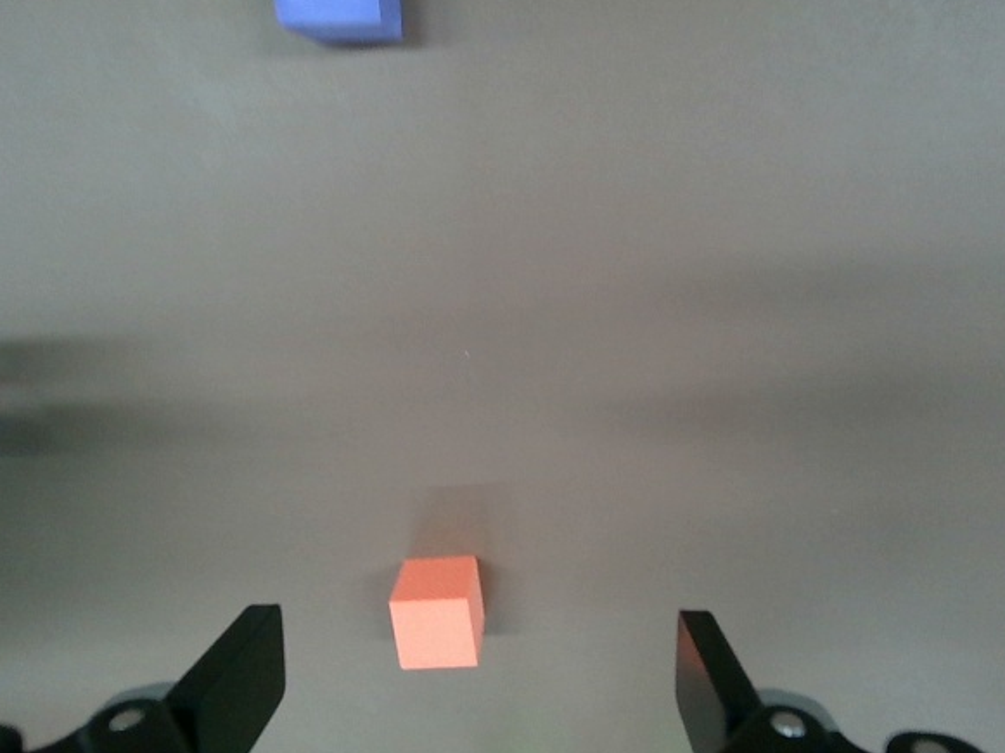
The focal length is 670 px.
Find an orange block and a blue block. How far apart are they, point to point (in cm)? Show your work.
Orange block: at (435, 599), depth ≈ 50.7 cm
Blue block: at (336, 2), depth ≈ 37.2 cm
Gap in the image plane ≈ 38.0 cm
Depth gap = 50.7 − 37.2 = 13.5 cm
Straight-line distance = √(gap in the image plane² + depth gap²) = √(38.0² + 13.5²) = 40.3 cm
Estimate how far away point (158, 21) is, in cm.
43.1
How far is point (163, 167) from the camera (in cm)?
46.1
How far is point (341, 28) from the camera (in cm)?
39.0
